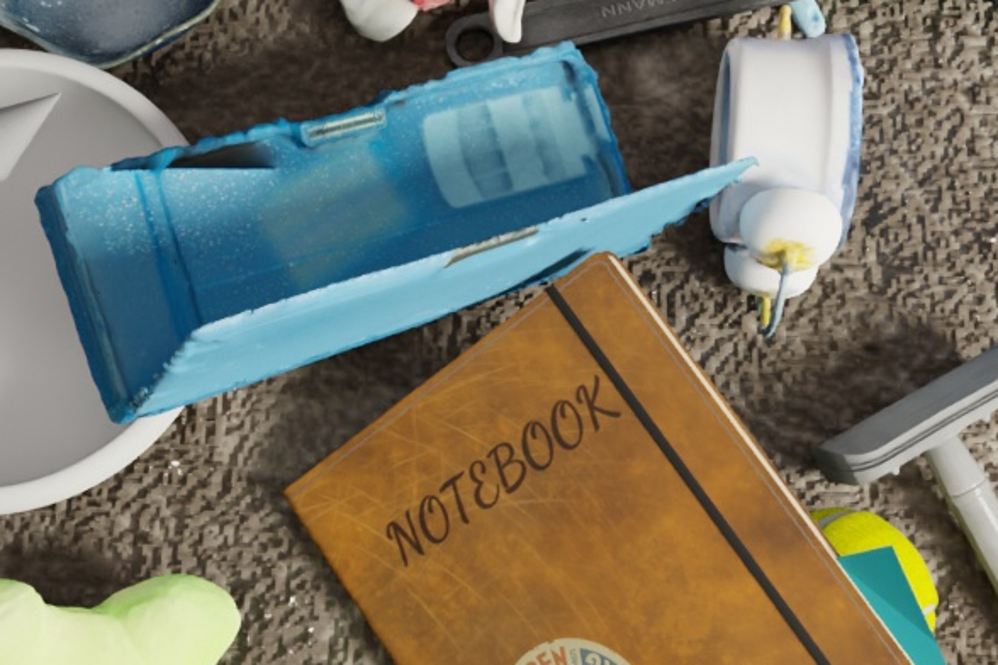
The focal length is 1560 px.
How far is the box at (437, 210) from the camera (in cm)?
55.0
